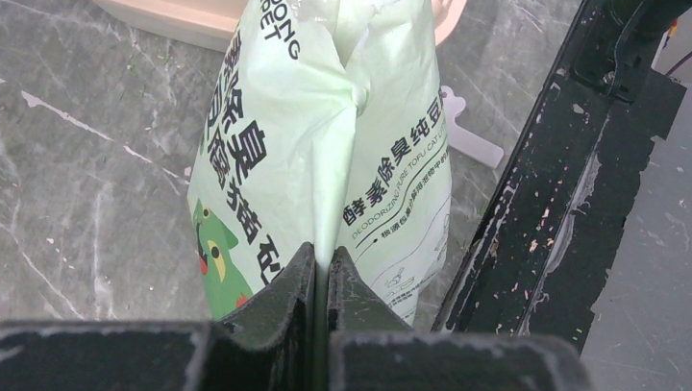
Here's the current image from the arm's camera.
[request] Can you measure the surface at (195, 27) to the surface at (637, 195)?
[reply] It comes to 0.418 m.
[request] how far away is the surface at (332, 2) from the surface at (223, 110)
[reply] I get 0.072 m.
[request] What is the true 3D distance from the surface at (659, 256) to the surface at (551, 45)?
[reply] ~0.229 m
[request] Depth to the surface at (195, 27), please.
[reply] Somewhere near 0.324 m.
[request] What's the range from the camera to the surface at (223, 110)?
[reply] The depth is 0.198 m.
[request] In this picture, how far from the camera is the surface at (551, 45)?
[reply] Approximately 0.427 m.
